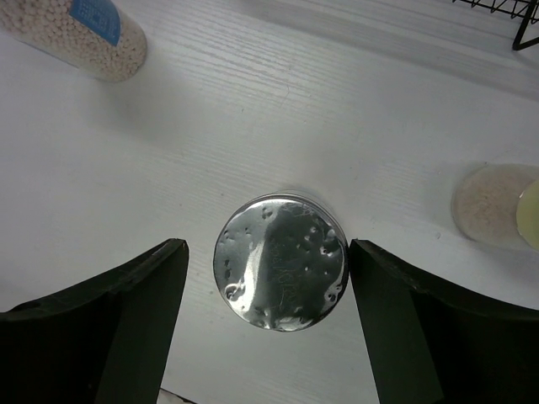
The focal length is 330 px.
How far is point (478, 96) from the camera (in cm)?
25.7
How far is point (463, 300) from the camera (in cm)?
7.6
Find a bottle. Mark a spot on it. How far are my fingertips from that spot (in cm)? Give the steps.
Where the fingertips would meet: pixel (266, 247), depth ≈ 14.9 cm
Bottle: pixel (494, 205), depth ≈ 20.7 cm
Forward = object depth − fingertip depth = 20.7 − 14.9 = 5.8 cm
Right of the fingertips ≈ 14.4 cm
Down from the fingertips ≈ -1.8 cm
Distance = √(forward² + right² + down²) = √(5.8² + 14.4² + (-1.8)²) = 15.6 cm
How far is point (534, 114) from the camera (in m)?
0.253
